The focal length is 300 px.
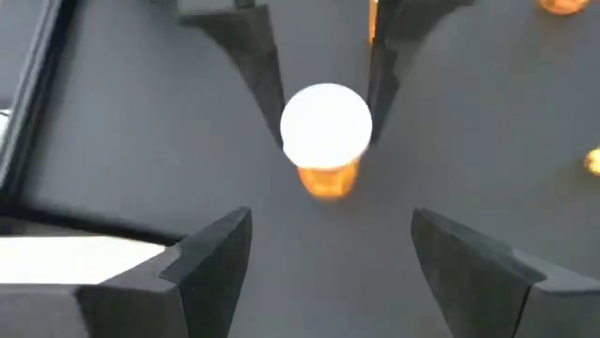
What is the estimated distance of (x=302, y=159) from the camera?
0.149 metres

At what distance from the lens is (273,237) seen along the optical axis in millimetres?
253

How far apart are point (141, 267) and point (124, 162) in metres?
0.275

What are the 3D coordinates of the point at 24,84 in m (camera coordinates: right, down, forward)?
(-0.307, -0.097, 0.332)

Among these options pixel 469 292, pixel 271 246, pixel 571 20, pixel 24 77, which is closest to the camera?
pixel 469 292

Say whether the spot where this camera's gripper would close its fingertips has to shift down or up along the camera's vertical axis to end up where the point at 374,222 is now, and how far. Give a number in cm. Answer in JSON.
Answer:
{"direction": "down", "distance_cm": 2.1}

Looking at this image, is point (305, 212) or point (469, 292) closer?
point (469, 292)

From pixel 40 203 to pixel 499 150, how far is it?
0.428 meters

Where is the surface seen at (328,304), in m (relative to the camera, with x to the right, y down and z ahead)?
(0.020, 0.101, 0.231)

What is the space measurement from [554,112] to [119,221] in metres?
0.392

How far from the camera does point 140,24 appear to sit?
1.161 feet

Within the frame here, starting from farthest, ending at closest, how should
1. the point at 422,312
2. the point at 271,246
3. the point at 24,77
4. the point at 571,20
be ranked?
the point at 24,77, the point at 571,20, the point at 271,246, the point at 422,312

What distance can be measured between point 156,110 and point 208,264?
0.287 metres

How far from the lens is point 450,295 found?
3.26 inches

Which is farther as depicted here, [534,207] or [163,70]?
[163,70]

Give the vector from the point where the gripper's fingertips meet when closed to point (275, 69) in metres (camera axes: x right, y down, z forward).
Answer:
(-0.023, -0.068, 0.035)

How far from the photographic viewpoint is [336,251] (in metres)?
0.242

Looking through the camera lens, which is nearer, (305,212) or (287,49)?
(305,212)

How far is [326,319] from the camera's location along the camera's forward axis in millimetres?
227

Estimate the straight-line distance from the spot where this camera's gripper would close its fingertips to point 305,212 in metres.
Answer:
0.147

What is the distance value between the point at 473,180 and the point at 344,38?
0.181m

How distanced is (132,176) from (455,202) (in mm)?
292

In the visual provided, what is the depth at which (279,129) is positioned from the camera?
160 millimetres

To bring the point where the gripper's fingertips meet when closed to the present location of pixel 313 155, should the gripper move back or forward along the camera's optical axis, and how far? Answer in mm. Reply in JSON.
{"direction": "forward", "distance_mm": 37}

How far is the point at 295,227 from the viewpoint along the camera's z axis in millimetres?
253

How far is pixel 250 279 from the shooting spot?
0.246 meters

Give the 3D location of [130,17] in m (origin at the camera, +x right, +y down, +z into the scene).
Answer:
(-0.206, -0.185, 0.360)
